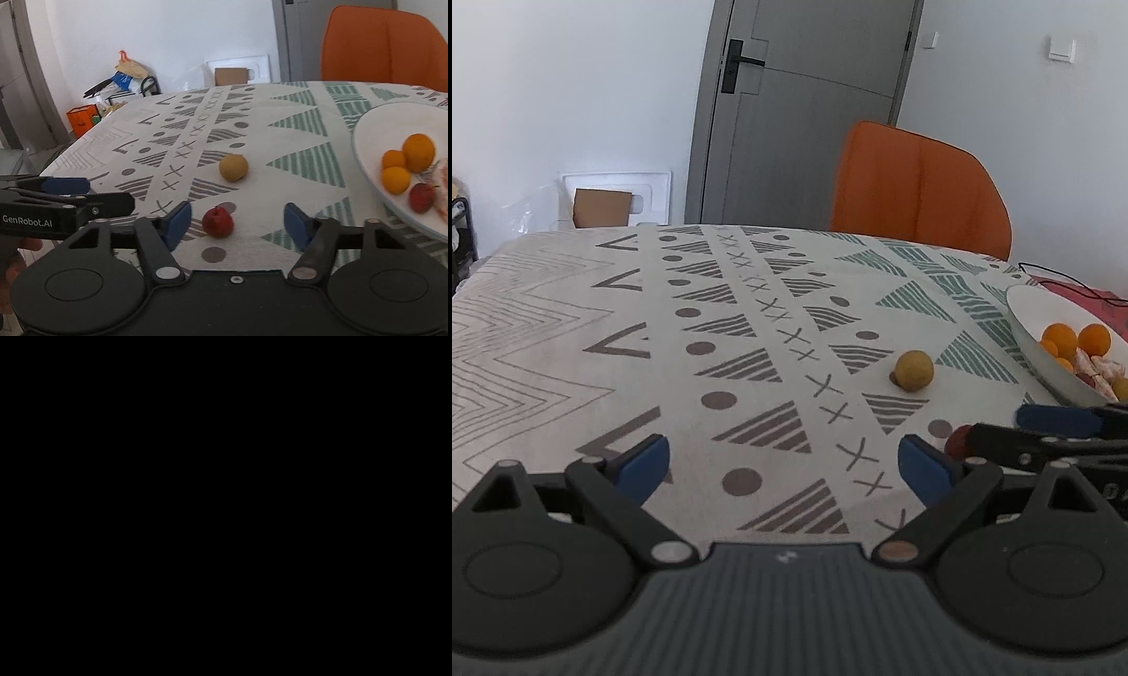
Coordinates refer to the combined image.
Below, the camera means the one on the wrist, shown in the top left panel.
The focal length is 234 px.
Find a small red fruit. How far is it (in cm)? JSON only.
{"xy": [217, 221], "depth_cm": 16.8}
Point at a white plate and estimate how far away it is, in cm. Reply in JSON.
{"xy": [371, 119], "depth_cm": 21.5}
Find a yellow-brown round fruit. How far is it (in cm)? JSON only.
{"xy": [233, 166], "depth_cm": 21.7}
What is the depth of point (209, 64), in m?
1.632
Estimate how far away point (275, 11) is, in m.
1.322
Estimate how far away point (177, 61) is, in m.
1.666
